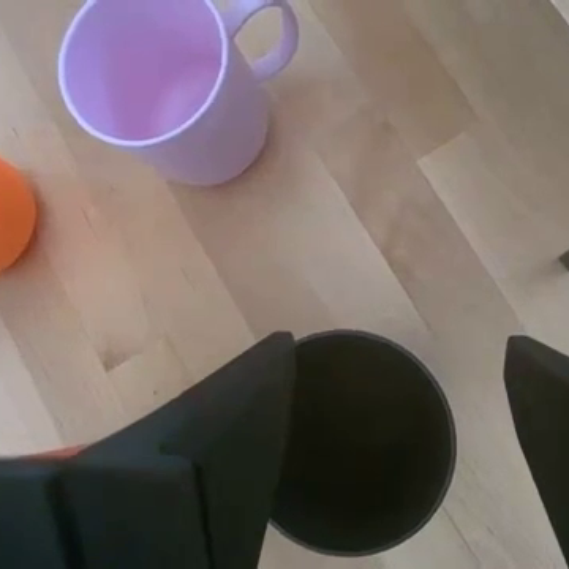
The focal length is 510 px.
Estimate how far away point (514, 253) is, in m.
0.30
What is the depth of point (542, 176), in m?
0.30
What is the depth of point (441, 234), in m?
0.30
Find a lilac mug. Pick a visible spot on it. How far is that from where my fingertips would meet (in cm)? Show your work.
Where the fingertips would meet: at (405, 373), depth ≈ 10.9 cm
Lilac mug: at (163, 95), depth ≈ 31.7 cm
Forward = object depth - fingertip depth = 31.7 - 10.9 = 20.8 cm
Right of the fingertips ≈ -13.0 cm
Down from the fingertips ≈ -13.7 cm
Distance = √(forward² + right² + down²) = √(20.8² + (-13.0)² + (-13.7)²) = 28.1 cm
